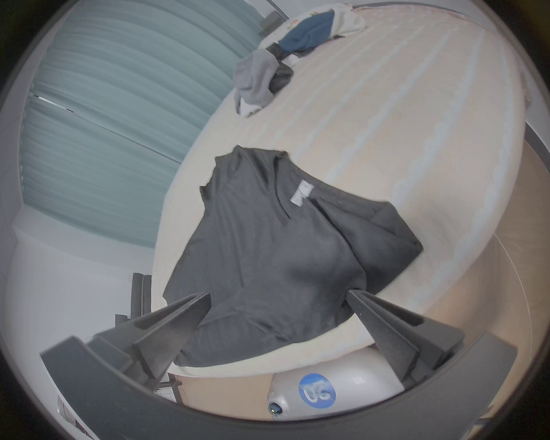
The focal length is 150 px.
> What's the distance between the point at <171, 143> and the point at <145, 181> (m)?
The distance is about 0.562 metres.
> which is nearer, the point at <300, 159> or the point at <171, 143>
The point at <300, 159> is in front.
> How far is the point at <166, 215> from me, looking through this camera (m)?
It's about 0.925 metres away.
